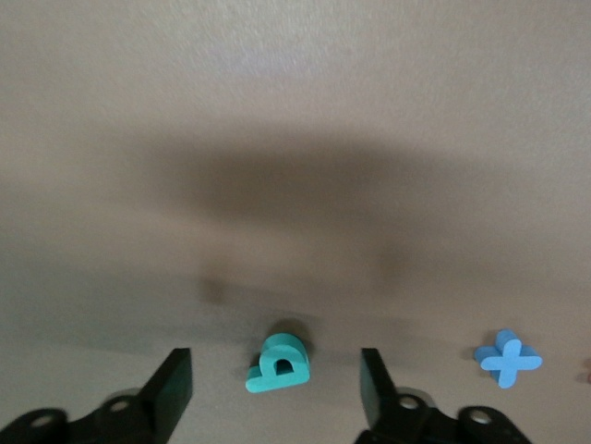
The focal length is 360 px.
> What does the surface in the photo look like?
It is a plain, smooth, beige-grey surface with soft shadows on it.
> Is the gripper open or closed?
It is open.
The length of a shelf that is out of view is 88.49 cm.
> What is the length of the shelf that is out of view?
The shelf is 88.49 cm long.
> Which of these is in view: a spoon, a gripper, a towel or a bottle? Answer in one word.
Gripper
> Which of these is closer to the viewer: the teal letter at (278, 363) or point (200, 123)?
point (200, 123)
